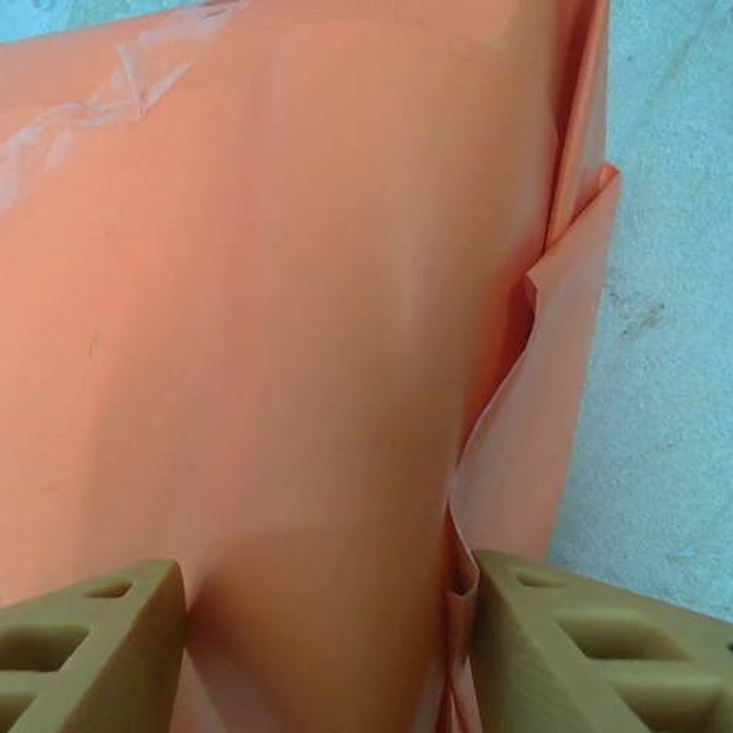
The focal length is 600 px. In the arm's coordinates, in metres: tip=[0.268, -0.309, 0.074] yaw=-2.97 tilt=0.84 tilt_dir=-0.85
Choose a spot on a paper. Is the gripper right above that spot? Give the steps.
Paper: pixel (260, 336)
Going straight down, the gripper lands at: (319, 579)
Offset right in the image ≈ 0.001 m
Offset up in the image ≈ 0.034 m
Image right, in the arm's axes = (cos(yaw), sin(yaw)) = (cos(-2.97), sin(-2.97)) = (-0.985, -0.171)
Image up, in the arm's axes = (-sin(yaw), cos(yaw)) = (0.171, -0.985)
Move = offset right * image right + offset up * image up = 0.001 * (-0.985, -0.171) + 0.034 * (0.171, -0.985) = (0.005, -0.034) m
Goal = tip + move = (0.268, -0.309) + (0.005, -0.034) = (0.273, -0.343) m
Distance to move = sqrt(0.005^2 + (-0.034)^2) = 0.034 m
Lined up (within 0.02 m)? 0.034 >= 0.02, so no
